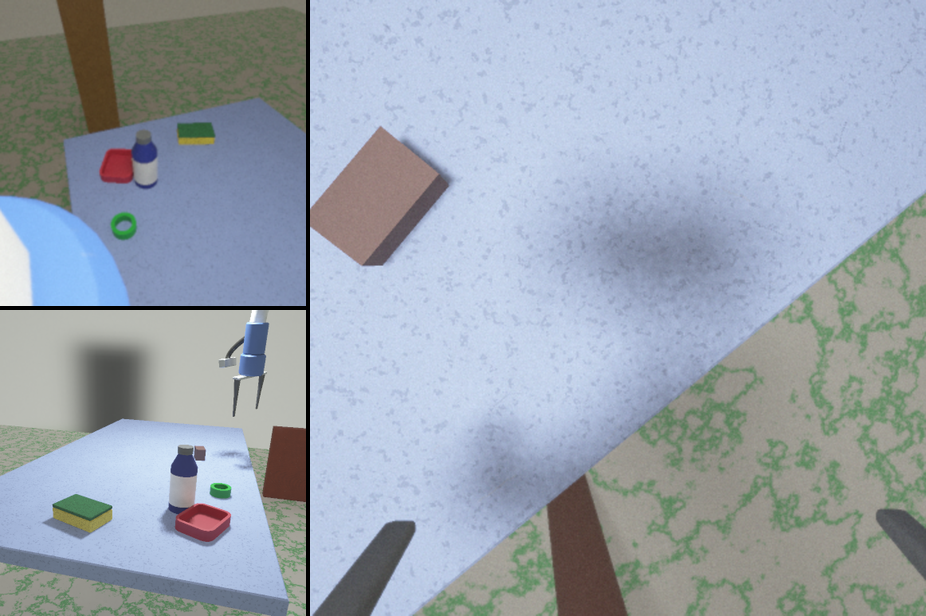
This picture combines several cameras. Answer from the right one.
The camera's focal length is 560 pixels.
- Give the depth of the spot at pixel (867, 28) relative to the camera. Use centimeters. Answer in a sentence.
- In this image, the depth of the spot at pixel (867, 28) is roughly 29.4 cm.
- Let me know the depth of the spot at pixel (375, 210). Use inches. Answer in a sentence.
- The spot at pixel (375, 210) has a depth from the camera of 8.9 in.
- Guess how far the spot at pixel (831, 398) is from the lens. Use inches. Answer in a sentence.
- From the lens, the spot at pixel (831, 398) is about 52.4 in away.
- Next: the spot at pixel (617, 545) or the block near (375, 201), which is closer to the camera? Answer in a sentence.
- Depth-wise, of the spot at pixel (617, 545) and the block near (375, 201), the nearer is the block near (375, 201).
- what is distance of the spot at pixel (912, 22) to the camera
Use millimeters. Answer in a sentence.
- From where the picture was taken, the spot at pixel (912, 22) is about 298 mm away.
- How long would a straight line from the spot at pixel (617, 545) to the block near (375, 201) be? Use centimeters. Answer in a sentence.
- The straight-line distance between the spot at pixel (617, 545) and the block near (375, 201) is 119.5 cm.
